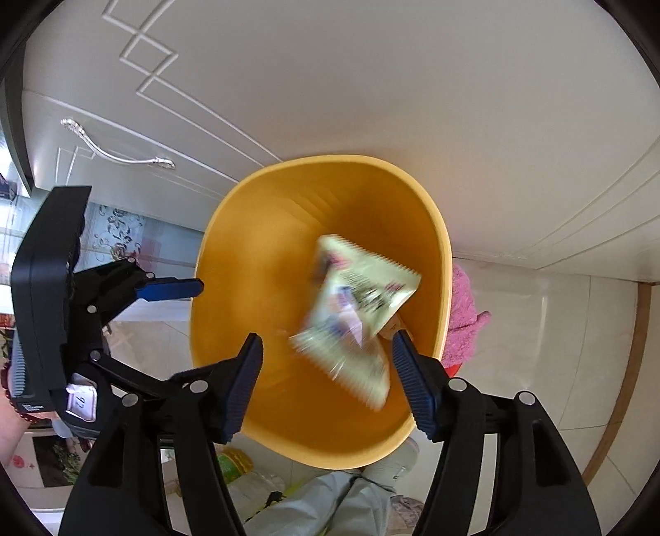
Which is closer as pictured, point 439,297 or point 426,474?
point 439,297

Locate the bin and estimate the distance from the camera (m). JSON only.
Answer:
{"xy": [443, 247], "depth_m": 0.127}

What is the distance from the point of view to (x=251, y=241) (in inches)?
10.34

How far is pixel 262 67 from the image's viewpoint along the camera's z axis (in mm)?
88

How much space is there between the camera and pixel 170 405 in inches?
2.52

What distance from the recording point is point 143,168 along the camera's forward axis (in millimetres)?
217

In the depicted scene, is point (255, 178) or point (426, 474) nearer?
point (255, 178)

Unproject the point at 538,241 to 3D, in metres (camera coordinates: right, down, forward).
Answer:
(0.287, -0.040, 0.258)

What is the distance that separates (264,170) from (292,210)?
0.238ft

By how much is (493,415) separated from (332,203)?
22.2 cm

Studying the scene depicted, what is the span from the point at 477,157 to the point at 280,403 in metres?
0.257

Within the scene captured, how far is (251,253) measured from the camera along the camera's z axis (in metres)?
0.270

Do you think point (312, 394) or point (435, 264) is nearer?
point (435, 264)

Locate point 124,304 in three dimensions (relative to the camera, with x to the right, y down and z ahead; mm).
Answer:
(-145, 23, 136)

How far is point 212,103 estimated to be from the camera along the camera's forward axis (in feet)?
0.384

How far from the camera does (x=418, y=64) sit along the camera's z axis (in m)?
0.074

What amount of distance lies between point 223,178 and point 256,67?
0.611 feet

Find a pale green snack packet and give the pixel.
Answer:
[355, 313]

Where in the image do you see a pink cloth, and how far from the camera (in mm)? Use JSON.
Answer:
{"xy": [465, 318], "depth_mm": 326}

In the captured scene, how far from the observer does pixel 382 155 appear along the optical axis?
0.535 feet
